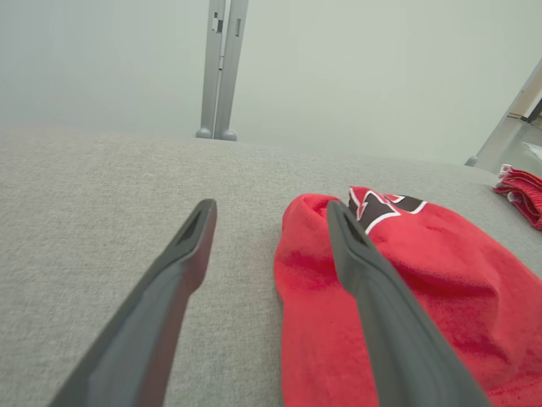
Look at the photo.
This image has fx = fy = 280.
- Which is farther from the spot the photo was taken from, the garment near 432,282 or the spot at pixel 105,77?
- The spot at pixel 105,77
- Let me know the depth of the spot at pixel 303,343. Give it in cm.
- 15.5 cm
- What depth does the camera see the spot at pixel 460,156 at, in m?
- 1.034 m
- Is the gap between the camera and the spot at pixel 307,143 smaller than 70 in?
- Yes
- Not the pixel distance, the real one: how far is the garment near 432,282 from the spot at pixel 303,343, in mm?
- 76 mm
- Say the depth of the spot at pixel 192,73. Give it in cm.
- 61.8 cm
